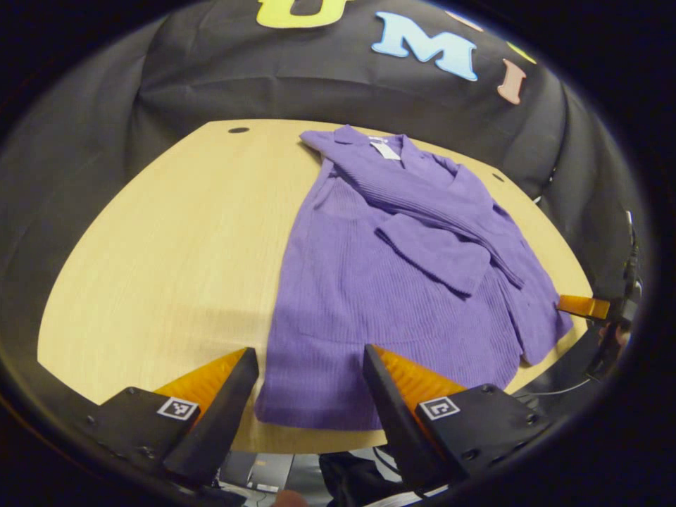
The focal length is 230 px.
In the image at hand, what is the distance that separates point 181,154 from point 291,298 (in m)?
0.46

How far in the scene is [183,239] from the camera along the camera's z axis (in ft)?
0.71

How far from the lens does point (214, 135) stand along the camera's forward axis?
0.47 m

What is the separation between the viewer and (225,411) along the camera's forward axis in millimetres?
68

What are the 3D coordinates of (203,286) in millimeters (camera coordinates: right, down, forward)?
(-126, 36, 184)

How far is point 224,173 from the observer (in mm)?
328

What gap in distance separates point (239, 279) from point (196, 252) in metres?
0.07

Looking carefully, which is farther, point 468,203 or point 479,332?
point 468,203

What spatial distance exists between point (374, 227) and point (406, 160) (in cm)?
31.0

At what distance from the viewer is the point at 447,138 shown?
706 millimetres

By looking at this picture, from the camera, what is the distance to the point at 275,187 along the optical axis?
12.40 inches

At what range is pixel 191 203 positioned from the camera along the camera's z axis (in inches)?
10.37

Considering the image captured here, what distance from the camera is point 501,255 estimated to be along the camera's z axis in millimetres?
267

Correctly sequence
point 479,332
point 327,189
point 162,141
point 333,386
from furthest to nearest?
point 162,141 → point 327,189 → point 479,332 → point 333,386

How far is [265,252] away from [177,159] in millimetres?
373

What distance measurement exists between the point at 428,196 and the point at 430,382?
30.9 cm

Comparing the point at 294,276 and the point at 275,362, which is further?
the point at 294,276

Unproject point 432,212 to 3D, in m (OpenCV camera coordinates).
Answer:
(0.132, -0.064, 0.287)

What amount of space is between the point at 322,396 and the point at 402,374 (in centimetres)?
7.0

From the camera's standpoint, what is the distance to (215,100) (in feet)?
1.89

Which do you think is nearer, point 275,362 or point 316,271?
point 275,362

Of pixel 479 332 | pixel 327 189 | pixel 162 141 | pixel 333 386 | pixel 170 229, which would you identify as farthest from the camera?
pixel 162 141

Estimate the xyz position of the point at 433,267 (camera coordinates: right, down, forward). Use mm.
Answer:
(109, 18, 241)
